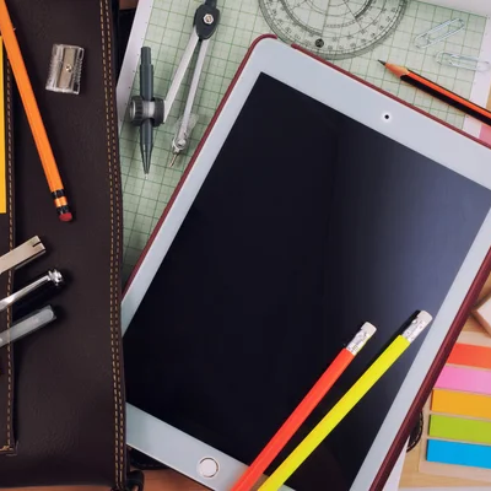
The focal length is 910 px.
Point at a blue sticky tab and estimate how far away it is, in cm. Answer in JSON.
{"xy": [464, 454], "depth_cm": 53.5}
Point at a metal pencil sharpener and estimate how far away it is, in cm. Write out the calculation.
Position in the image: (65, 69)
Endpoints: (61, 92), (69, 46)
Span in the image = √((69 - 61)² + (92 - 46)²) = 47 px
Real span ≈ 2.6 cm
Depth = focal length · real span / span in the image = 910 · 2.6 / 47 = 50.3 cm
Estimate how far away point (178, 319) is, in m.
0.502
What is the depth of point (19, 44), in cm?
50.4
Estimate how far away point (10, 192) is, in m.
0.493
